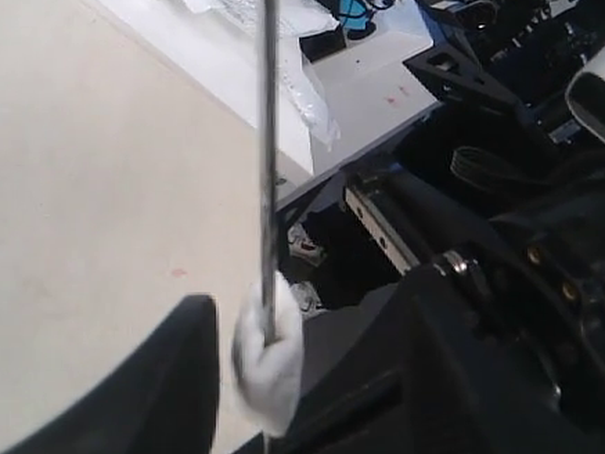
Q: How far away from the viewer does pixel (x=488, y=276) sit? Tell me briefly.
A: Estimated at 177 mm.
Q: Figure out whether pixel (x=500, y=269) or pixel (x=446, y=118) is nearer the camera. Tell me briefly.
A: Pixel (x=500, y=269), it seems.
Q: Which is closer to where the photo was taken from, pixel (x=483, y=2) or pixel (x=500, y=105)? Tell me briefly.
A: I'd say pixel (x=483, y=2).
